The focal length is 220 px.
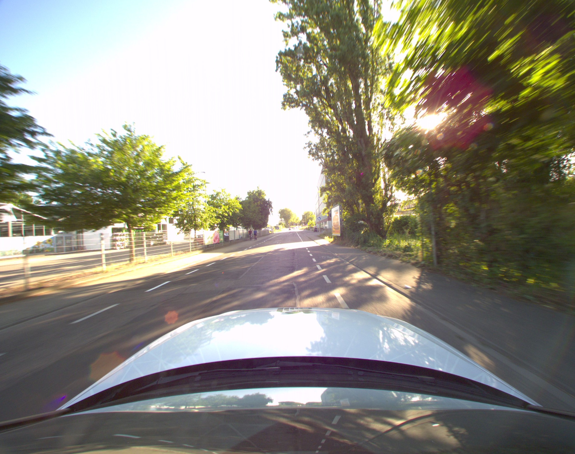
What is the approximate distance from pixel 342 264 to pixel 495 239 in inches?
206

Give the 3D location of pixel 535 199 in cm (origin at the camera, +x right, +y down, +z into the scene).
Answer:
(508, -53, 448)

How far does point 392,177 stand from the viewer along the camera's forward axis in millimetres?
7480

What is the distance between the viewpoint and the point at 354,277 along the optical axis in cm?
667

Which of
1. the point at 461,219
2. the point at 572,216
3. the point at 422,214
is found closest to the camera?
the point at 572,216

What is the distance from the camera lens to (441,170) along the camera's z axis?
6013 millimetres

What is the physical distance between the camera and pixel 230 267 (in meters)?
9.18

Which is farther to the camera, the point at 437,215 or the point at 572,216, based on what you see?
the point at 437,215

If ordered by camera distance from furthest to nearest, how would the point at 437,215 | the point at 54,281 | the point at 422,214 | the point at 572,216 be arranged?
the point at 54,281, the point at 422,214, the point at 437,215, the point at 572,216

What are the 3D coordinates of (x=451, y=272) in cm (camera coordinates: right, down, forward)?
(435, 125, 586)

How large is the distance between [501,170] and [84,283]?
13.0 meters

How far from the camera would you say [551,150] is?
4143 mm

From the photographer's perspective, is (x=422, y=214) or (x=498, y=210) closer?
(x=498, y=210)

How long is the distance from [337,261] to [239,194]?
85.5 feet

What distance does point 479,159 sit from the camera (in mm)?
5097

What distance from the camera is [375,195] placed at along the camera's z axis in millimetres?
20239

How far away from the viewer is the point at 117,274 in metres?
9.14

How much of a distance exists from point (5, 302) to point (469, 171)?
1241cm

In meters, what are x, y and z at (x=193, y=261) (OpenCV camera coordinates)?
(-5.82, 2.11, 12.83)

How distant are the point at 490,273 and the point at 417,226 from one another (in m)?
2.72

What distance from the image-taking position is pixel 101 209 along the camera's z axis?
9.64 meters

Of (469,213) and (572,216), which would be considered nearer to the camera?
(572,216)

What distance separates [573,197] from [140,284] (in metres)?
10.7
